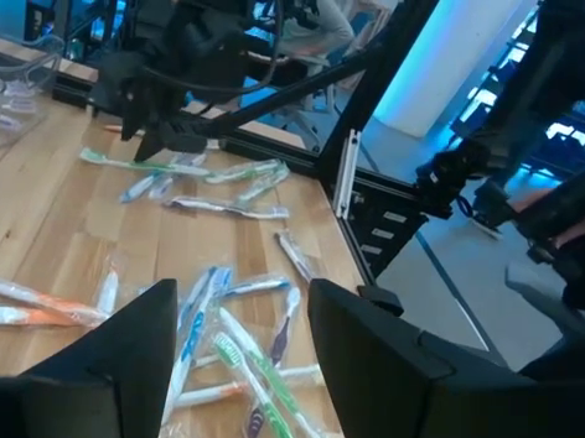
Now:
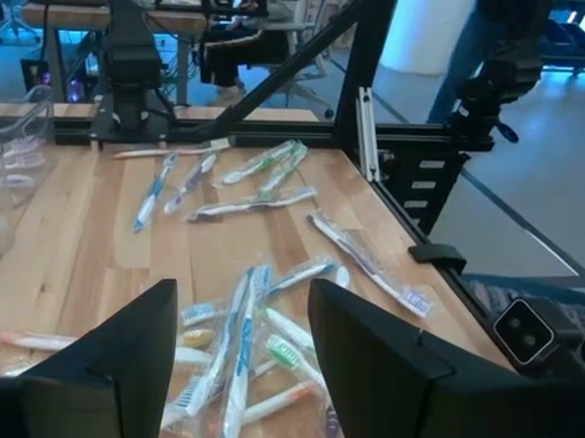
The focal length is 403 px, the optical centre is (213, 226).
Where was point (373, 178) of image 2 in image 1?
[341, 215]
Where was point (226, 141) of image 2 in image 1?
[216, 143]
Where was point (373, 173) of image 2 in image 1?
[342, 211]
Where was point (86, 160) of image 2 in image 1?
[77, 121]
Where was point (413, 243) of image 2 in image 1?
[362, 282]
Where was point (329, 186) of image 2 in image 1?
[300, 211]
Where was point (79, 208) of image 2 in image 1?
[61, 167]
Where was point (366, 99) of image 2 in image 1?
[354, 141]
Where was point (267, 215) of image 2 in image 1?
[238, 223]
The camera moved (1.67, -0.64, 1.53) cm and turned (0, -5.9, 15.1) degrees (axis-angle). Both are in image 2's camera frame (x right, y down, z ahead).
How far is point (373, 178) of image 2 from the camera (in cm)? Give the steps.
Match in image 1: (341, 215)
Lens distortion: small
Corrected for the turn = (341, 215) rotated by (0, 5.9, -15.1) degrees = (380, 175)
Shift in x = 380 - 373 = 7 px, too small to triangulate
Depth ≈ 61.1 cm
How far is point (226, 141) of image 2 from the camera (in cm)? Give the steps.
Match in image 1: (216, 143)
Lens distortion: small
Corrected for the turn = (216, 143) rotated by (0, 5.9, -15.1) degrees = (235, 139)
Shift in x = 235 - 226 = 9 px, too small to triangulate
Depth ≈ 66.6 cm
